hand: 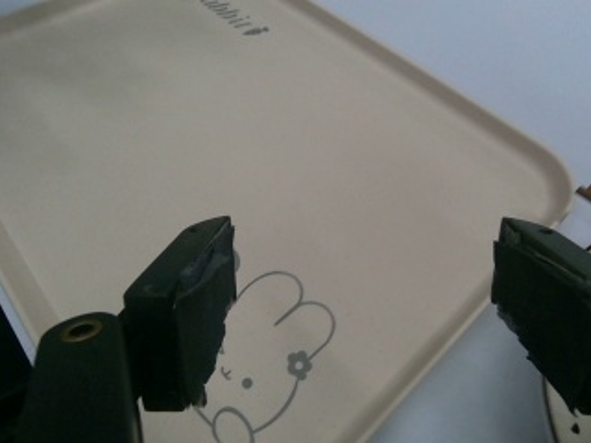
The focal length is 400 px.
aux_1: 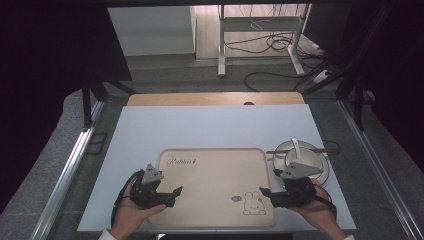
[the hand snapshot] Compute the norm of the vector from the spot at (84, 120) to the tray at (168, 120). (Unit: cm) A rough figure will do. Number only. 6
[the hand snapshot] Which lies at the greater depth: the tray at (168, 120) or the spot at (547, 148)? tray at (168, 120)
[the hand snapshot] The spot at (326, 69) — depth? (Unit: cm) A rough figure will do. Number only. 29
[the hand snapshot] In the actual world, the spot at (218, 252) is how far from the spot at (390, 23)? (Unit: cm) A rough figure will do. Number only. 30
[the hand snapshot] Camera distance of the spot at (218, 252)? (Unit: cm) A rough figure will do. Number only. 9
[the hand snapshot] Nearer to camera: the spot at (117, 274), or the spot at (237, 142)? spot at (117, 274)
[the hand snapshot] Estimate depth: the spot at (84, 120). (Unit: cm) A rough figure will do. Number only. 28
